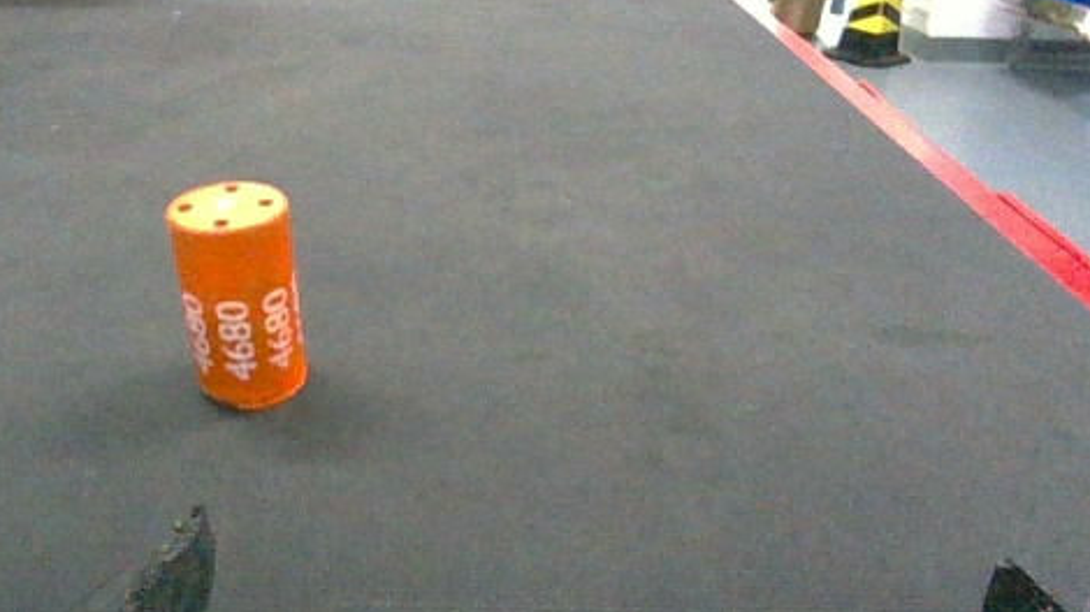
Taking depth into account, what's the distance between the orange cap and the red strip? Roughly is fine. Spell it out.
Four hundred seventy-four millimetres.

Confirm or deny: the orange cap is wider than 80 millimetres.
No.

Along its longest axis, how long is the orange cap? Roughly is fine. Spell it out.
Ninety-one millimetres.

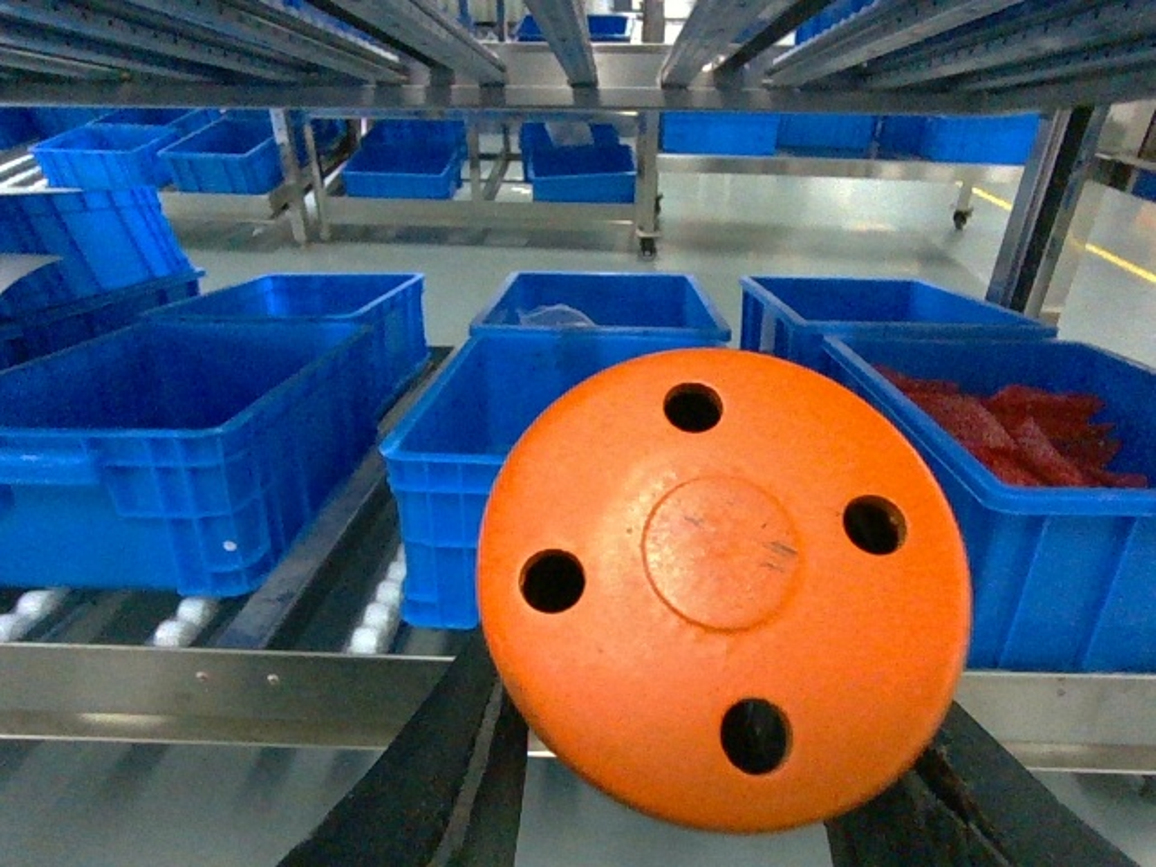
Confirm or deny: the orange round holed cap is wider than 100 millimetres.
No.

